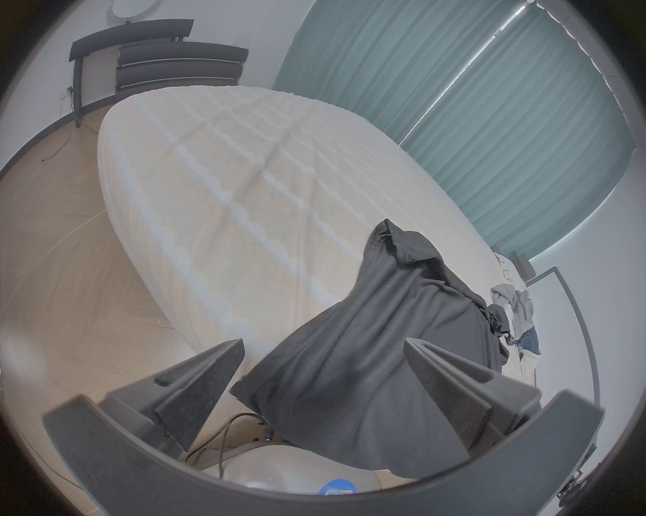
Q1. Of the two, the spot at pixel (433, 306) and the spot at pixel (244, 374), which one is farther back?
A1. the spot at pixel (433, 306)

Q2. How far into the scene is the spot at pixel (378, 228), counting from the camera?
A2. 26.4 centimeters

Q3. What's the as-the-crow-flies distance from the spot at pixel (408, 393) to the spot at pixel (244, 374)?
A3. 16.8 centimeters

